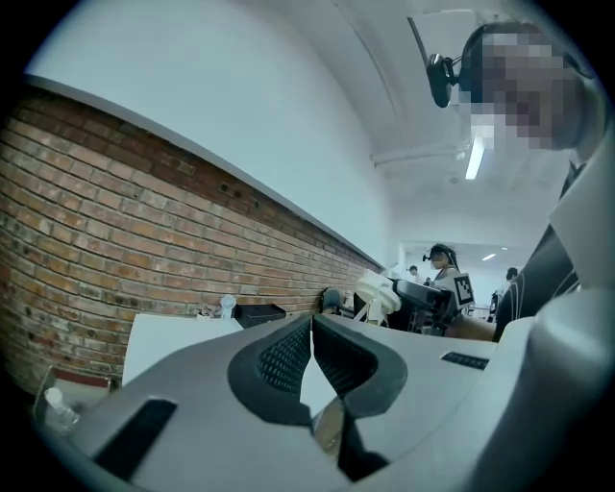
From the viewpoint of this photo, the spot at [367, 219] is 1.71 meters away.
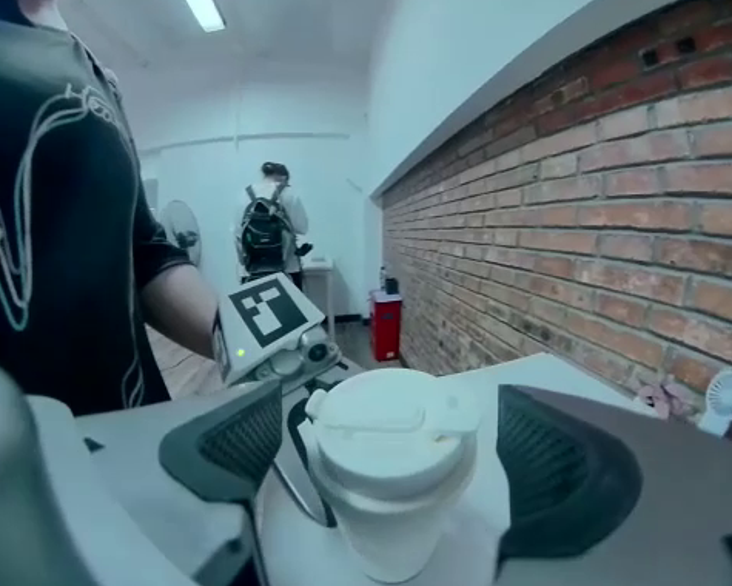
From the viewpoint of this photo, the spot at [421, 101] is 0.78 meters away.
